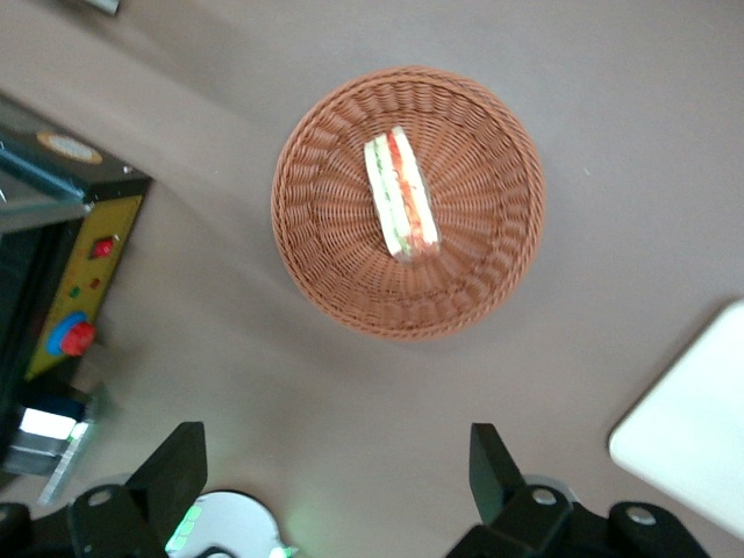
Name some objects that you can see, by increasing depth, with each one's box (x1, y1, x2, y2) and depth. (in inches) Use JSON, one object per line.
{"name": "black and yellow machine", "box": [0, 94, 151, 474], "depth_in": 16.4}
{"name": "wrapped sandwich", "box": [364, 127, 439, 263], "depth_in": 16.6}
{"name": "brown wicker basket", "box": [272, 66, 544, 341], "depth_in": 20.1}
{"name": "white rectangular board", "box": [609, 301, 744, 539], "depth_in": 23.6}

